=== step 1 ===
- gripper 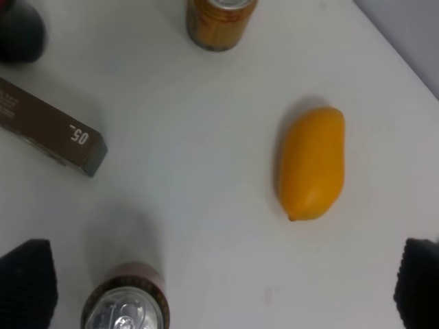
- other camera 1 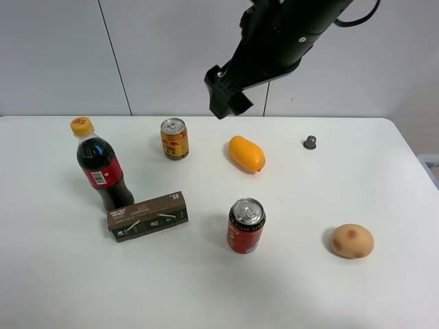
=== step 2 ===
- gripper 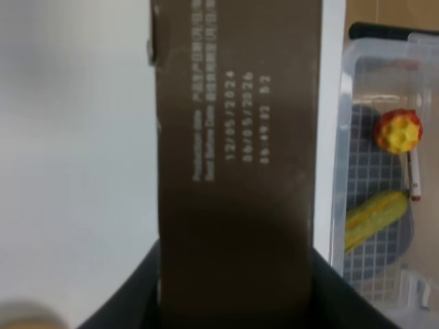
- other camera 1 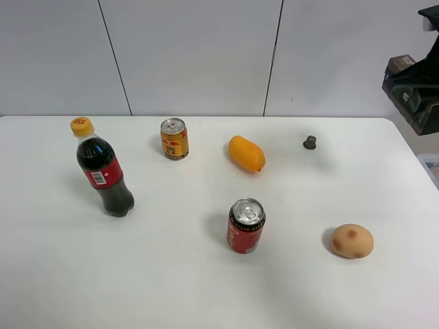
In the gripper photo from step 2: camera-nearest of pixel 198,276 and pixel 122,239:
pixel 198,276
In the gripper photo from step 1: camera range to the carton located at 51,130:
35 cm
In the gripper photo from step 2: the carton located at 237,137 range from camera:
8 cm
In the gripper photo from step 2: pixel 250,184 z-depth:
8 cm
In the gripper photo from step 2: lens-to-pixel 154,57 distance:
8 cm
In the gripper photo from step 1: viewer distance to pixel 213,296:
42 cm
